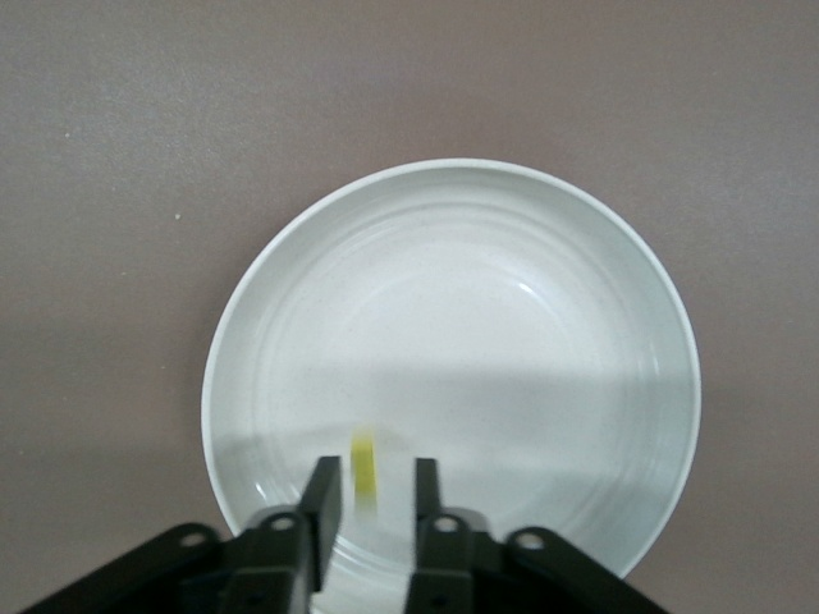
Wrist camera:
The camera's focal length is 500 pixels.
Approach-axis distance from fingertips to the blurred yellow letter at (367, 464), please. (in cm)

4.7 cm

